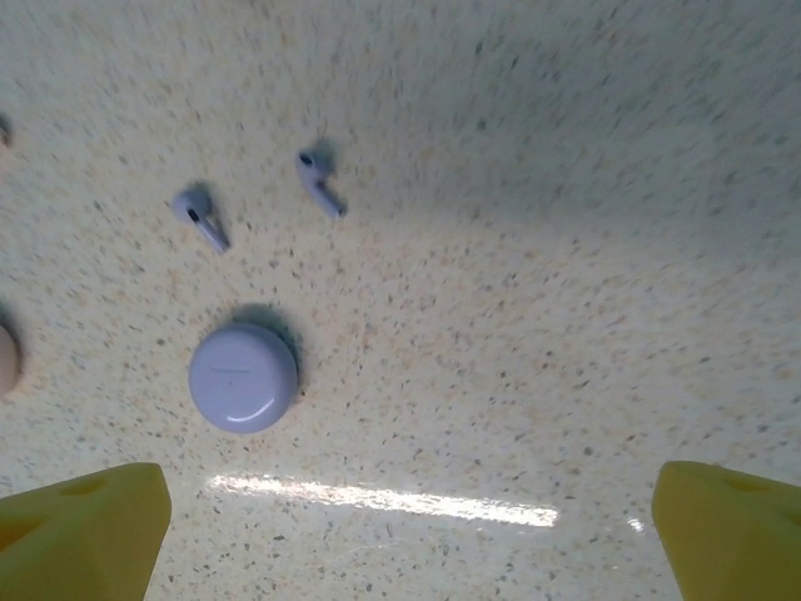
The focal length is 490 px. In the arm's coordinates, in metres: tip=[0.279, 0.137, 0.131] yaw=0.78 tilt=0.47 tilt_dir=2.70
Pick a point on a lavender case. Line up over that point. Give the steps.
Lavender case: at (244, 376)
Going straight down, the gripper lands at: (456, 378)
Gap right in the picture ≈ -0.088 m
Gap up in the picture ≈ 0.003 m
Picture right, in the arm's axes = (cos(yaw), sin(yaw)) = (cos(0.78), sin(0.78)) = (0.711, 0.703)
Picture up, in the arm's axes = (-sin(yaw), cos(yaw)) = (-0.703, 0.711)
Move = gap right × picture right + gap up × picture up = -0.088 × (0.711, 0.703) + 0.003 × (-0.703, 0.711) = (-0.065, -0.060) m
New position = tip + move = (0.279, 0.137) + (-0.065, -0.060) = (0.214, 0.077) m
Length of the move = √((-0.065)² + (-0.060)²) = 0.088 m
Already lined up (within 0.02 m)? 0.088 ≥ 0.02, so no
